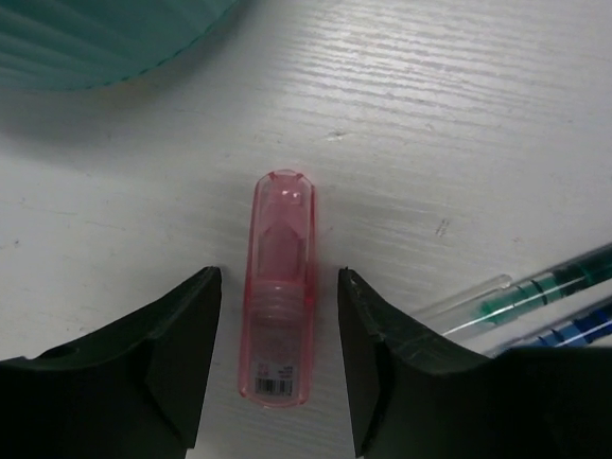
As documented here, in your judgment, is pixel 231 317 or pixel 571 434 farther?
pixel 231 317

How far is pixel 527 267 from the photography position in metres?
0.147

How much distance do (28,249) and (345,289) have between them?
0.123m

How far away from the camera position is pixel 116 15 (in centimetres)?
7.8

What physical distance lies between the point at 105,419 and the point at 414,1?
140 millimetres

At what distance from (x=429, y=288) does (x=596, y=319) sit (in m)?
0.057

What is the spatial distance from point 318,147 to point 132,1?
7.7cm

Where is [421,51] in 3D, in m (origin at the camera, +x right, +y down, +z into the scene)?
(0.037, -0.058, 0.135)

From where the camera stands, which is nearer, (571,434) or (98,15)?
(571,434)

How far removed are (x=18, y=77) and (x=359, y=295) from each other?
9.8cm

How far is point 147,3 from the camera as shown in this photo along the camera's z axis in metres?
0.080

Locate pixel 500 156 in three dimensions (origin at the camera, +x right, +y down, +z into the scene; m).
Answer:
(0.065, -0.024, 0.140)

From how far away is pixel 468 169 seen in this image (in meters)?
0.142

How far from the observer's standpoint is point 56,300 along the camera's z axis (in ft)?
0.521

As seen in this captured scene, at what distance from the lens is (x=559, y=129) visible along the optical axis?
0.138 m

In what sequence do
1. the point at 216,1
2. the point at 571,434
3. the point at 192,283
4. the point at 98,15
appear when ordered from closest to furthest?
the point at 571,434 → the point at 98,15 → the point at 216,1 → the point at 192,283

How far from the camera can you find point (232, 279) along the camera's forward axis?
0.503 feet

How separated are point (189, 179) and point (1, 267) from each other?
85 millimetres

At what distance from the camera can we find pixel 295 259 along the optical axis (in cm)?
14.2

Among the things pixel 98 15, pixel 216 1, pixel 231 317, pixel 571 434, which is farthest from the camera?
pixel 231 317

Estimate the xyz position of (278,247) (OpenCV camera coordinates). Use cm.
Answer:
(-0.9, 0.6, 14.1)

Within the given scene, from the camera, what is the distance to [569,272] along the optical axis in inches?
5.58

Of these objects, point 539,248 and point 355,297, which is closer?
point 355,297
